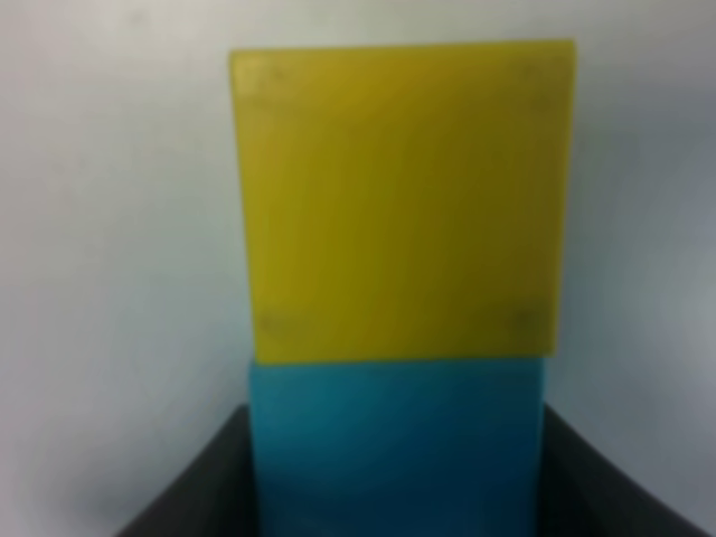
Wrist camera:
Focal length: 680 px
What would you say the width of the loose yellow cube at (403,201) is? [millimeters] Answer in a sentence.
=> To grasp the loose yellow cube at (403,201), the gripper must open about 43 mm.
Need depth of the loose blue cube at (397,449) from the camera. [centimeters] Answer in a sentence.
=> Seen from the camera, the loose blue cube at (397,449) lies at a depth of 10 cm.
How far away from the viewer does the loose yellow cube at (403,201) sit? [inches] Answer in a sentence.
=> The loose yellow cube at (403,201) lies at roughly 4 in from the camera.
